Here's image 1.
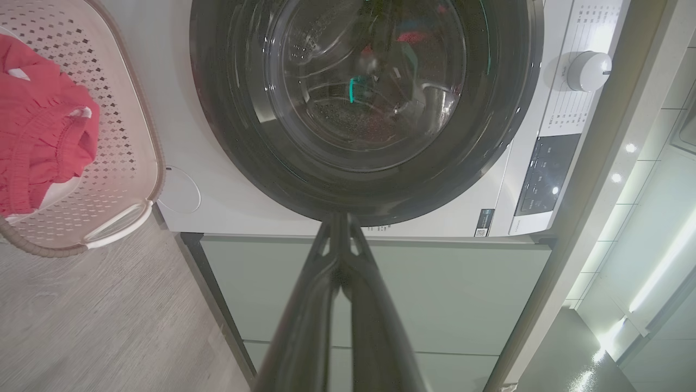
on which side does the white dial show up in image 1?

right

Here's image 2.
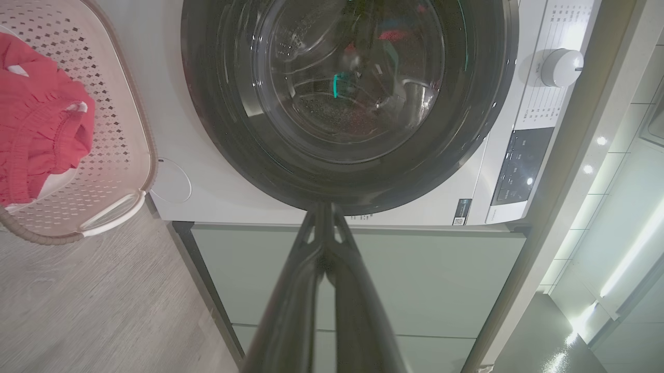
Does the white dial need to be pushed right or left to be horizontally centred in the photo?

left

